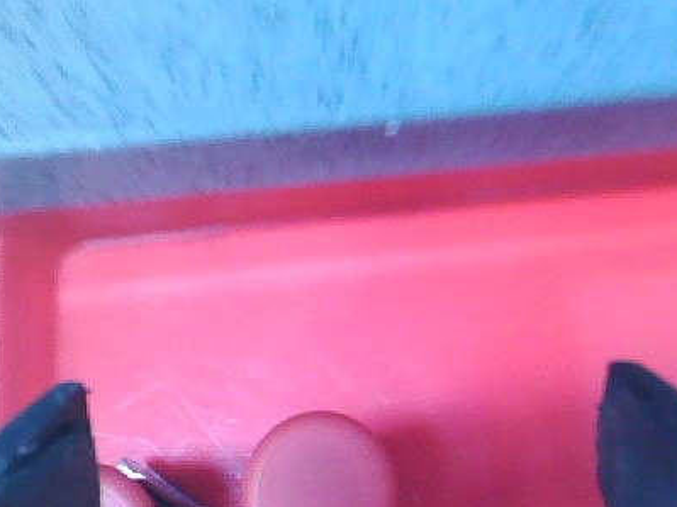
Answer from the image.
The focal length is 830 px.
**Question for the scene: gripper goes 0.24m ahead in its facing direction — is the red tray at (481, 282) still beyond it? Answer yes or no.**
no

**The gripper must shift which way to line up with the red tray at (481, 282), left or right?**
right

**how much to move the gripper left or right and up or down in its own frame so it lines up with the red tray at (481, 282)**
0.047m to the right / 0.059m down

